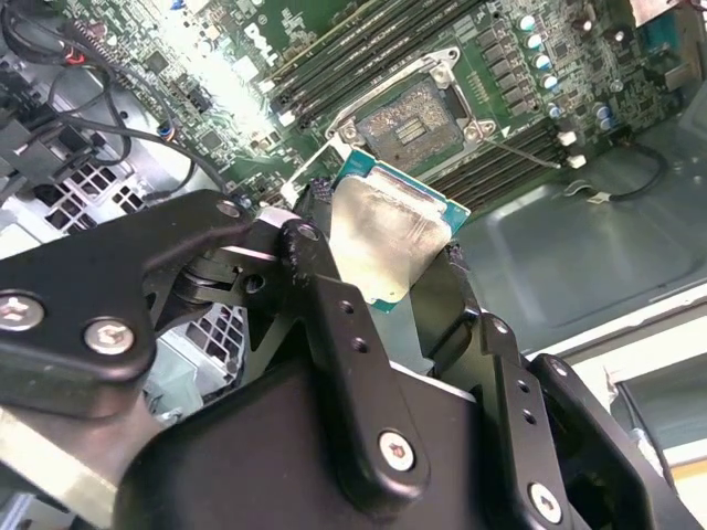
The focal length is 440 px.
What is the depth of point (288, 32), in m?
0.271
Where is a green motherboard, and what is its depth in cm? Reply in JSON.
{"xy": [460, 91], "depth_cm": 28.4}
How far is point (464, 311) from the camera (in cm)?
12.5
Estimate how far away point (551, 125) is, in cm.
29.6
